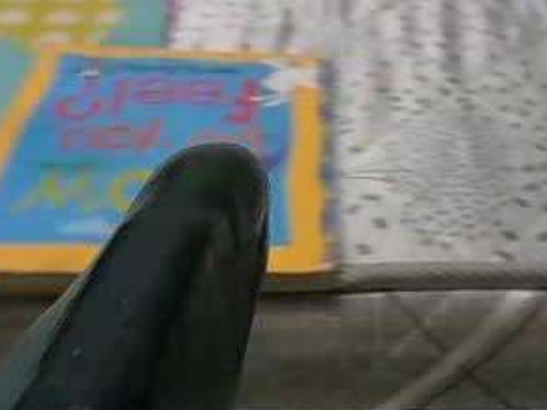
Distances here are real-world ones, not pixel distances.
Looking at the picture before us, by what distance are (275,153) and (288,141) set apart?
0.038 ft

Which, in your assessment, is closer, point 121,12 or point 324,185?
point 324,185

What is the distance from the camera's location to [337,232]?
36.1 centimetres

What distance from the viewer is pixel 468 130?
41.5cm

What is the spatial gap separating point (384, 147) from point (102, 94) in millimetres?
160

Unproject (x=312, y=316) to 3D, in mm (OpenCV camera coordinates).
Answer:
(18, 49, 342)

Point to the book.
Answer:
(155, 151)

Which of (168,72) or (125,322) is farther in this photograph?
(168,72)

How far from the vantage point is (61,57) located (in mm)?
477

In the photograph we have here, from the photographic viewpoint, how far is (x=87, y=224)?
0.361 metres

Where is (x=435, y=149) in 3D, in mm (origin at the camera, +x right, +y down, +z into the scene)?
(87, -30, 405)

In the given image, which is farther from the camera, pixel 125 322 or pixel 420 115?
pixel 420 115

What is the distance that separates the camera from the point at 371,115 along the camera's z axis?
1.415 feet

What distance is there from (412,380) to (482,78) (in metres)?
0.198

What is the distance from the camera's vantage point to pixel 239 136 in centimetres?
41.1

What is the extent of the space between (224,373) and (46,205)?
11.90 inches

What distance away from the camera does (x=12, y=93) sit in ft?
1.487

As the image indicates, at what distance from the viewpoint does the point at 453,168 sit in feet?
1.288
